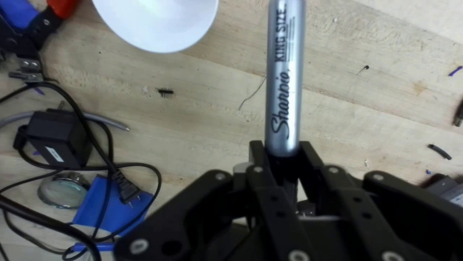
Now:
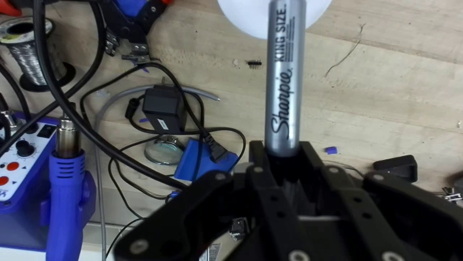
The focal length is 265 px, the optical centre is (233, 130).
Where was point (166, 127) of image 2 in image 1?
[60, 159]
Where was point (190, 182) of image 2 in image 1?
[94, 227]
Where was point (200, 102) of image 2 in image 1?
[107, 132]
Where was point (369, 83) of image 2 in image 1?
hidden
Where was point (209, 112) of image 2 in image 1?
[119, 145]
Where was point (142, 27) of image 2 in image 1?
[34, 42]
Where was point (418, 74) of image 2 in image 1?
[323, 112]
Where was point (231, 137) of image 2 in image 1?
[145, 174]
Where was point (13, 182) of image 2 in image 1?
out of view
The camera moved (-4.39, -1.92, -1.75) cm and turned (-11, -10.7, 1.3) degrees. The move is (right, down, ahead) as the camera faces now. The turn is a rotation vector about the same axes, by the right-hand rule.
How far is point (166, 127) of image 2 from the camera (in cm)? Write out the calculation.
In image 1: (60, 159)
Lens distortion: small
Without the rotation = (60, 159) rotated by (11, 10.7, -1.3) degrees = (124, 111)
Parallax in x = 124 - 166 = -42 px
Pixels from centre = 124 - 233 = -109 px
Depth = (focal length * move right - pixels from centre * move ahead) / parallax = (265 * (-4.39) - (-109) * (-1.75)) / (-42) = (-1163.35 - 190.75) / (-42) = -1354.1 / (-42) = 32.2 cm
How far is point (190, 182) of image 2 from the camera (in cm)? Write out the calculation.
In image 1: (94, 227)
Lens distortion: small
Without the rotation = (94, 227) rotated by (11, 10.7, -1.3) degrees = (158, 170)
Parallax in x = 158 - 190 = -32 px
Pixels from centre = 158 - 233 = -75 px
Depth = (focal length * move right - pixels from centre * move ahead) / parallax = (265 * (-4.39) - (-75) * (-1.75)) / (-32) = (-1163.35 - 131.25) / (-32) = -1294.6 / (-32) = 40.5 cm
